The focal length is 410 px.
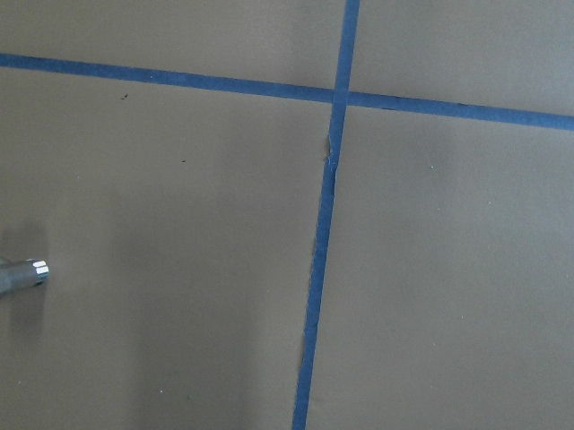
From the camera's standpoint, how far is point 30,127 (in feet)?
1.033

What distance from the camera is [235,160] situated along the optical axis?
311mm

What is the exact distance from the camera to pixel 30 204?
0.316 meters

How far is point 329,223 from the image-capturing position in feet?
1.016

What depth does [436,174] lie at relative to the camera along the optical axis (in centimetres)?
30.6

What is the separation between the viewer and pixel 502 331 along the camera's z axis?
308 millimetres

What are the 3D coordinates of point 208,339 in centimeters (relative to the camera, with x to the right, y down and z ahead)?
(-6.0, 9.5, 31.5)

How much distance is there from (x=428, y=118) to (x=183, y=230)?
0.200 meters

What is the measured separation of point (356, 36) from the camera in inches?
12.04

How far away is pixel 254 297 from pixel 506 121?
228mm

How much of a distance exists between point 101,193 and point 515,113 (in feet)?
1.028

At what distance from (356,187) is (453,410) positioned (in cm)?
18.2

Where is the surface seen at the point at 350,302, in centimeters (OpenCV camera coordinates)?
(4.6, 6.7, 31.1)

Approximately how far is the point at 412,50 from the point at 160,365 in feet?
0.993

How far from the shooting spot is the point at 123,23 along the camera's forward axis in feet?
1.020

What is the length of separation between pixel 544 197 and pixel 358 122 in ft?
0.485

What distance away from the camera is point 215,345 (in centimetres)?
31.5

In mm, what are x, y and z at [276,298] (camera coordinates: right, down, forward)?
(-9, 64, 312)
